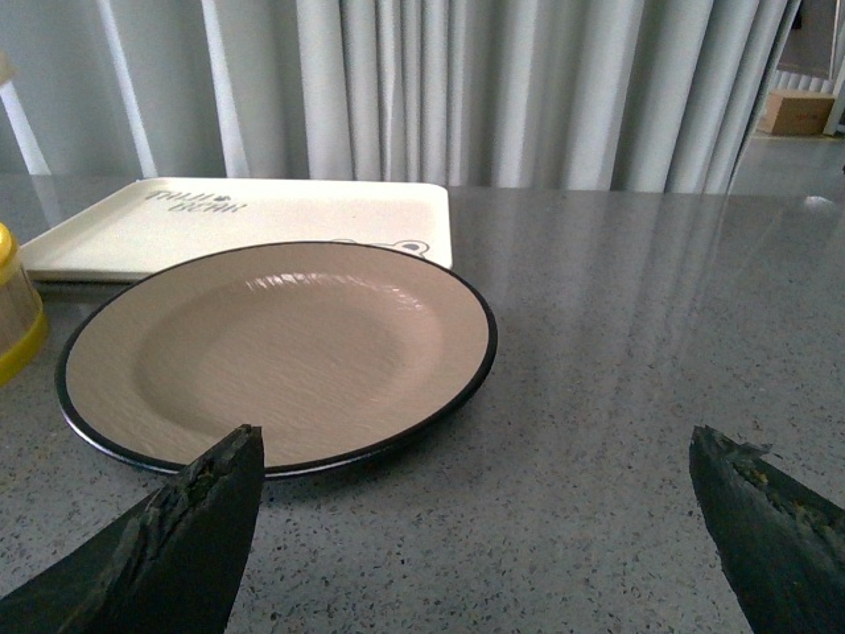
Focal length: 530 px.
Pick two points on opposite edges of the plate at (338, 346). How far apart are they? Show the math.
True size ≈ 21.1 cm
Opposite edges: (57, 387), (496, 332)
Apparent size = √((496 − 57)² + (387 − 332)²) = 442 px
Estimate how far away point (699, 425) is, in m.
0.297
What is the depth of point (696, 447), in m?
0.100
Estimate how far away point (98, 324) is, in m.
0.283
